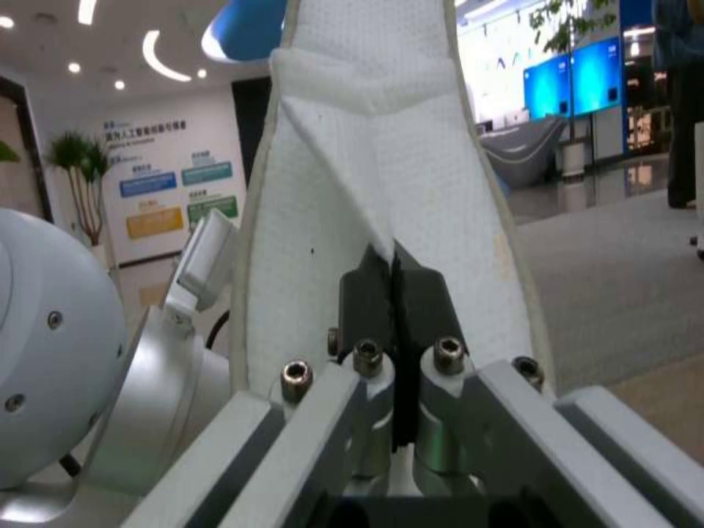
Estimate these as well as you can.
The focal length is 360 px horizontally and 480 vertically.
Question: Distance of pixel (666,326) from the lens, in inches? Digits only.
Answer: 45

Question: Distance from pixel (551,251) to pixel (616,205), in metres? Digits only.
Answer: 1.40

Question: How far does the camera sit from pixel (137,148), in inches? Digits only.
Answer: 216

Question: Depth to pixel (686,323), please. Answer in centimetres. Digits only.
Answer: 114

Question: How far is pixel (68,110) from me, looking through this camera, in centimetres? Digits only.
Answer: 527

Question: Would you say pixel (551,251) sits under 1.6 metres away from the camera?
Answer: No.

